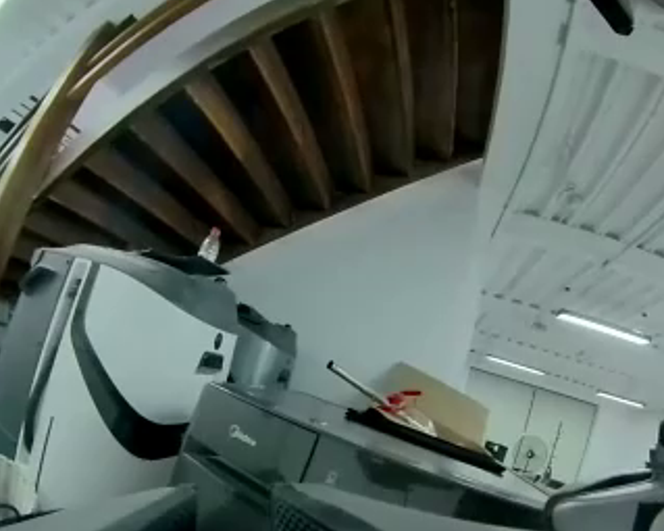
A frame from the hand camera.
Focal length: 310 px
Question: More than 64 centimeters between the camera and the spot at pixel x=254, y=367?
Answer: Yes.

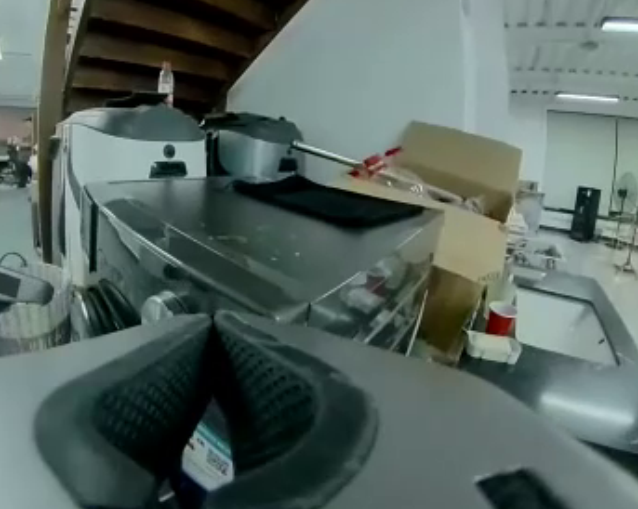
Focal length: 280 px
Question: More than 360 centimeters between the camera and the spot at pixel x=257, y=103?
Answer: No.

